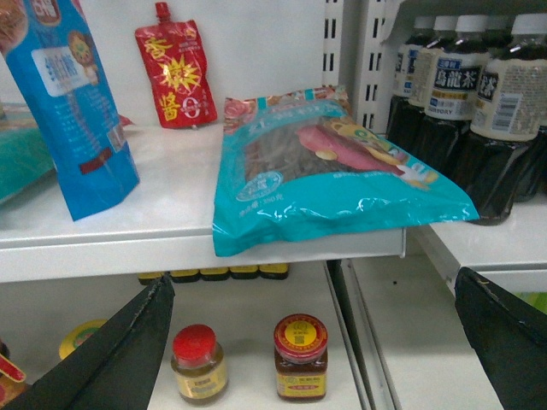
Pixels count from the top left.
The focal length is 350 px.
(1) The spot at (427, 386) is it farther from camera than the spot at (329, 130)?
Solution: yep
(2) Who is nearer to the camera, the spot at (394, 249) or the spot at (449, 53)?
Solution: spot at (394, 249)
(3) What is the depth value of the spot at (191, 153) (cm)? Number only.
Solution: 45
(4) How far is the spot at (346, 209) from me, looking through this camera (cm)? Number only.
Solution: 26
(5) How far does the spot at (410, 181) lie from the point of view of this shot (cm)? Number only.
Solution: 29
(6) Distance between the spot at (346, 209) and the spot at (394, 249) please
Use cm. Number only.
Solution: 7
